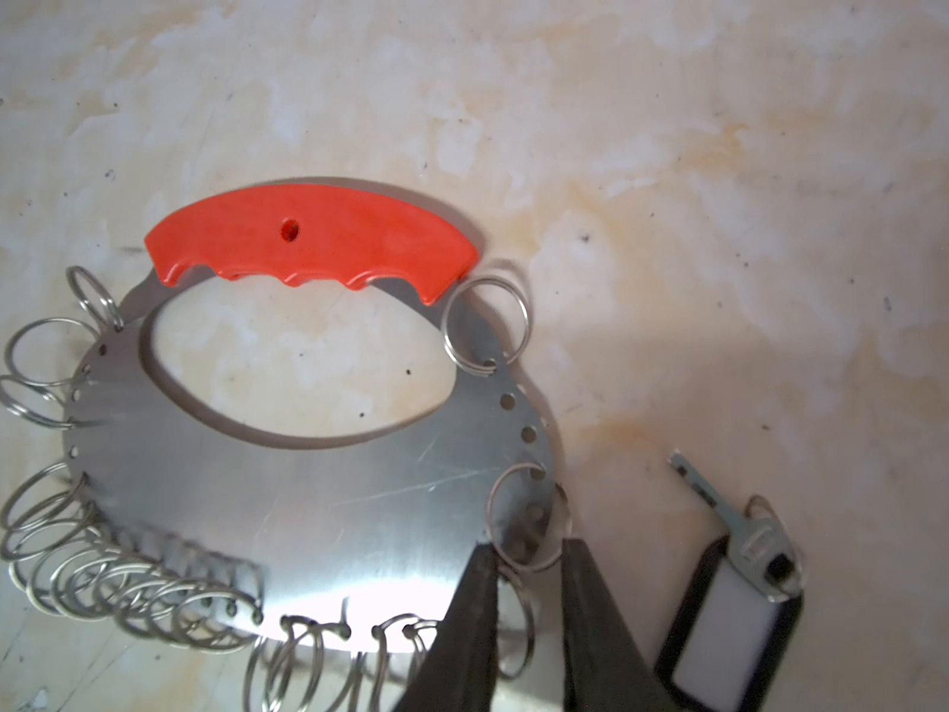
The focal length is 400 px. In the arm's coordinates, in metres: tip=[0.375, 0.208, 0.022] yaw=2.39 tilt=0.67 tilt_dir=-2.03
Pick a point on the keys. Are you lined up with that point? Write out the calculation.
Keys: at (751, 549)
Where the gripper would land if lowered vertically: (531, 563)
Error right in the image ≈ 0.051 m
Error up in the image ≈ 0.007 m
Image right, in the arm's axes = (cos(yaw), sin(yaw)) = (cos(2.39), sin(2.39)) = (-0.731, 0.683)
Image up, in the arm's axes = (-sin(yaw), cos(yaw)) = (-0.683, -0.731)
Move = error right × image right + error up × image up = 0.051 × (-0.731, 0.683) + 0.007 × (-0.683, -0.731) = (-0.042, 0.030) m
Goal = tip + move = (0.375, 0.208) + (-0.042, 0.030) = (0.333, 0.238) m
Length of the move = √((-0.042)² + 0.030²) = 0.052 m
Lined up (within 0.02 m)? 0.052 ≥ 0.02, so no
